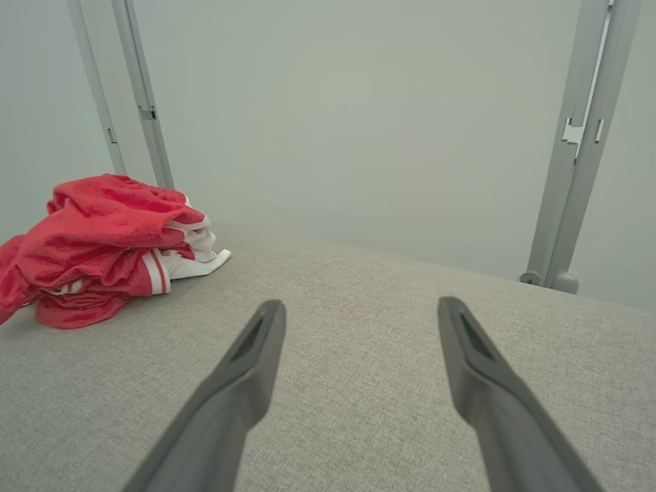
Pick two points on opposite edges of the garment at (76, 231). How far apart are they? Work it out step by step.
True size: about 13.4 cm
Edges: (57, 186), (113, 314)
Size in the image = sqrt((113 - 57)^2 + (314 - 186)^2) = 140 px
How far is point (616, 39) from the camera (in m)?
0.520
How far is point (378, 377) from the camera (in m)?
0.280
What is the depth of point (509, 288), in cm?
40.7
